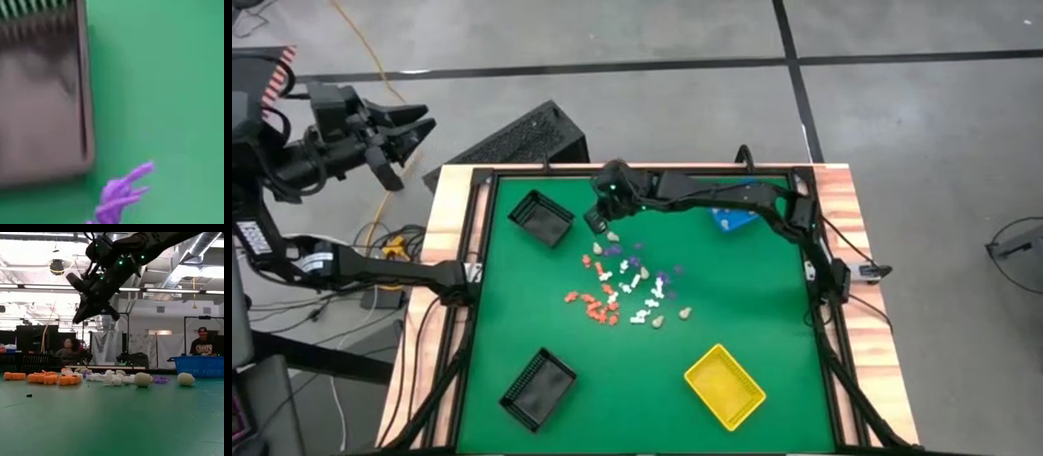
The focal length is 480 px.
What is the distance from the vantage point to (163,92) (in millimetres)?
301

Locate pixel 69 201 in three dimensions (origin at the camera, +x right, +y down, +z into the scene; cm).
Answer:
(-2.4, 5.1, 26.9)

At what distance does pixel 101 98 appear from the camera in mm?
303

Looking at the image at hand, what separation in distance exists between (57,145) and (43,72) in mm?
57

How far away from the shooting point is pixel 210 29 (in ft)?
1.051

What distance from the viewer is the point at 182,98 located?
0.298 meters

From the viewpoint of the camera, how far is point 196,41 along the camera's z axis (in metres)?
0.318

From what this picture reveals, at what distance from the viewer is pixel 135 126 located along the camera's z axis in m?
0.291

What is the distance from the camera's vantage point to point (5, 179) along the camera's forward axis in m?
0.229

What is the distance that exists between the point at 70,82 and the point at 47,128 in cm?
3.4

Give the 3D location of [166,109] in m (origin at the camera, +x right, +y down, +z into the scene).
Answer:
(0.031, -0.001, 0.295)

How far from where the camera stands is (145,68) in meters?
0.312

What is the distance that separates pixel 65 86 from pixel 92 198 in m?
0.079

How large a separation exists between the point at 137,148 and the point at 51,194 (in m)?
0.056

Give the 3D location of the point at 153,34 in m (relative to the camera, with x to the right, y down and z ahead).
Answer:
(0.025, -0.049, 0.324)

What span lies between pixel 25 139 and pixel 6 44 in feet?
0.257

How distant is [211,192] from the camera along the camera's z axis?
266 millimetres
